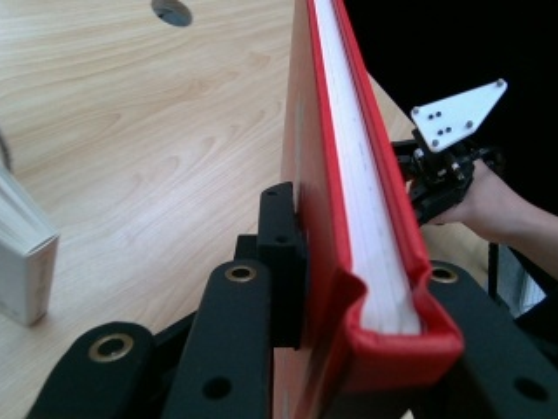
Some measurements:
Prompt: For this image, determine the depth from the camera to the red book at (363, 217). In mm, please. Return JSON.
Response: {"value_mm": 66}

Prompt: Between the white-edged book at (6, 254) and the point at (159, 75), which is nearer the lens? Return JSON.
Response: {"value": "white-edged book at (6, 254)"}

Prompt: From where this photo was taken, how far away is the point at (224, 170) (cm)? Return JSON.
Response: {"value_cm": 38.2}

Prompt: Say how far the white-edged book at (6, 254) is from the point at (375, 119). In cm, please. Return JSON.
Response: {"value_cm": 15.7}

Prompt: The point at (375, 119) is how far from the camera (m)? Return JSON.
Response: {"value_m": 0.084}

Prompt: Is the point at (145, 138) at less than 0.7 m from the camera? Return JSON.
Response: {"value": true}

